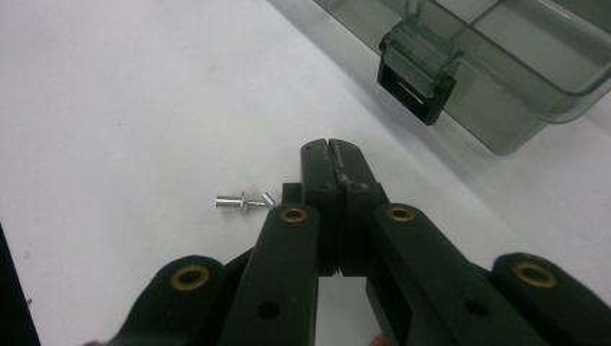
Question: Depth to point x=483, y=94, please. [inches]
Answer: 3.5

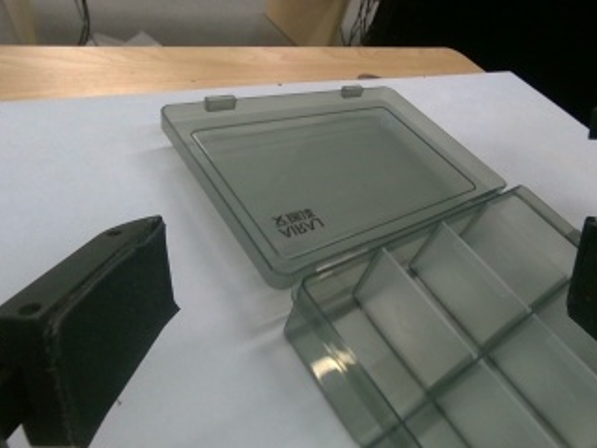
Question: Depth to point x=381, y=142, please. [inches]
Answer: 13.0

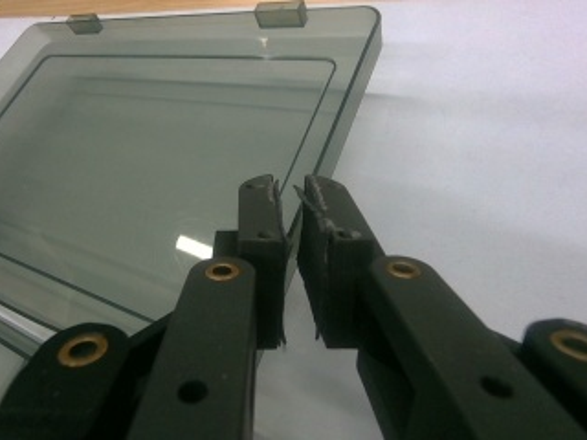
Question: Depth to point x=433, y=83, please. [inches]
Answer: 6.2

